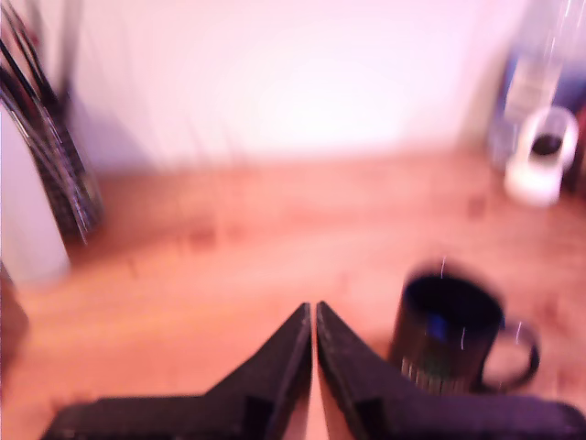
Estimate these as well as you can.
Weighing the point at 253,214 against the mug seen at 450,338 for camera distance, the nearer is the mug seen at 450,338.
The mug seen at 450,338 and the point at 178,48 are 21.9 inches apart.
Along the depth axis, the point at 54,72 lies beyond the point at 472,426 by 22.1 inches.
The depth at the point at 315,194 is 26.5 inches.
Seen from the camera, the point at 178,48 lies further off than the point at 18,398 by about 10.6 inches.
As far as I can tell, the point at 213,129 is 28.3 inches from the camera.
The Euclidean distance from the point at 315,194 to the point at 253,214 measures 4.6 inches.
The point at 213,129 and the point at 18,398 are 19.0 inches apart.
